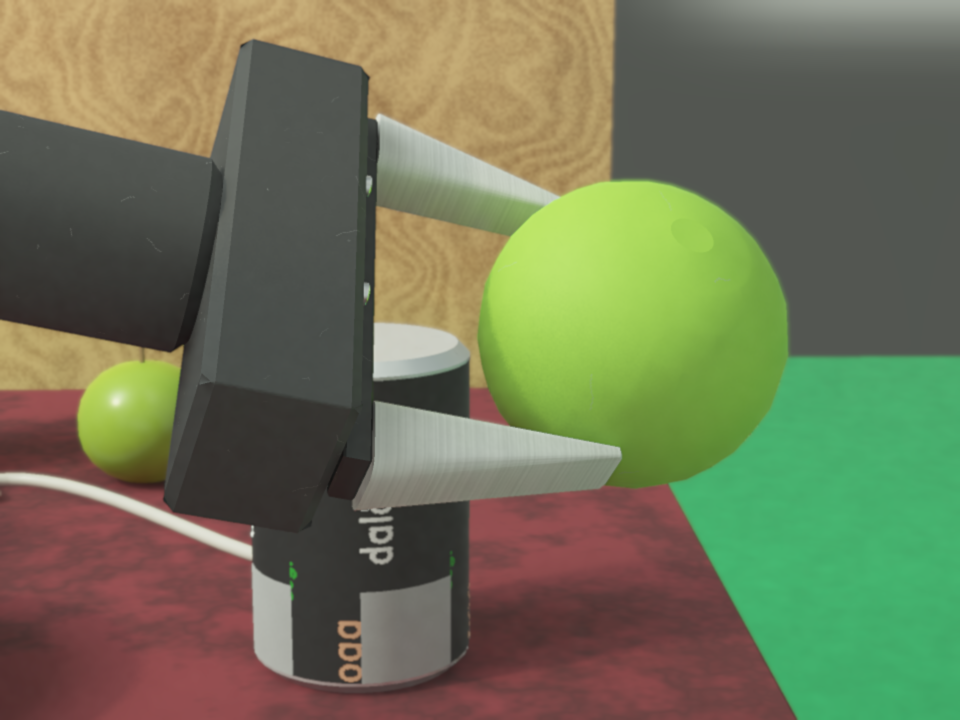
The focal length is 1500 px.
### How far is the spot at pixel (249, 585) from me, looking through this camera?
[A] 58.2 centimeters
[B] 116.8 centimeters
[A] 58.2 centimeters

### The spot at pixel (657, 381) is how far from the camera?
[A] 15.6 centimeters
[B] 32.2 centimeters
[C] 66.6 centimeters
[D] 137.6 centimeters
[B] 32.2 centimeters

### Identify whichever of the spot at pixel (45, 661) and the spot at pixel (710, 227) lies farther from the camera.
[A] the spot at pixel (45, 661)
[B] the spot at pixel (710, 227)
[A] the spot at pixel (45, 661)

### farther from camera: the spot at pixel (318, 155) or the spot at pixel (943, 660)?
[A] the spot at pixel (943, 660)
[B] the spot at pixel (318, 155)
[A] the spot at pixel (943, 660)

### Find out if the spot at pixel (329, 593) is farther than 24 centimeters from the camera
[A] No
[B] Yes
[B] Yes

